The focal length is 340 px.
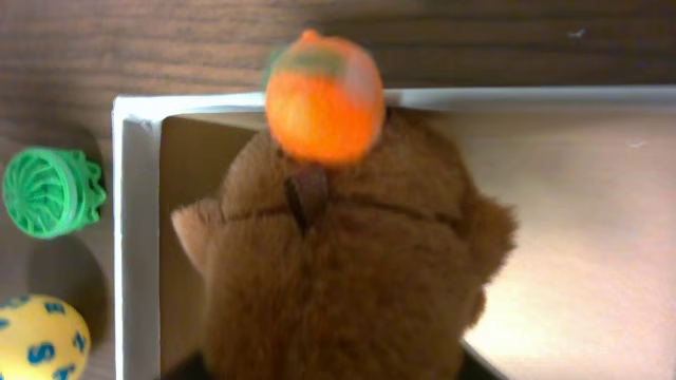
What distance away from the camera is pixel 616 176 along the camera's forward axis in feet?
0.468

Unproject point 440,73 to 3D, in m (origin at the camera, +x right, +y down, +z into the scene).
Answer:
(0.049, -0.053, 0.157)

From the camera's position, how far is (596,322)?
0.488 ft

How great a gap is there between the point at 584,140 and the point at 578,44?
4.1 cm

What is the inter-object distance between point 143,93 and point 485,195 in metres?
0.193

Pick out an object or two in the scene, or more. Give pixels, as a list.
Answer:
- plush toy (338,285)

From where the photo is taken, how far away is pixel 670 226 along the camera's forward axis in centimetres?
13.9

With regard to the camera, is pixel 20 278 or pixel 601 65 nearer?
pixel 601 65

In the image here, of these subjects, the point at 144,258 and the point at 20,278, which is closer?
the point at 144,258

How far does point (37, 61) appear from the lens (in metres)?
0.214

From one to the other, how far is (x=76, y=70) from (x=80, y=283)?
0.134 metres

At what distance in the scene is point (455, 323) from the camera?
0.069 metres

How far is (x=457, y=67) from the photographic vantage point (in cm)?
15.5

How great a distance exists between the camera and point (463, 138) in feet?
0.511

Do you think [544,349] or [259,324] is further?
[544,349]

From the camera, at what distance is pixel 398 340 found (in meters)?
0.064

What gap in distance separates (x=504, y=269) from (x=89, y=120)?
0.808 ft

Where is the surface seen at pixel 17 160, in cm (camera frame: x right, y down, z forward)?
(-17.8, -1.5, 19.0)
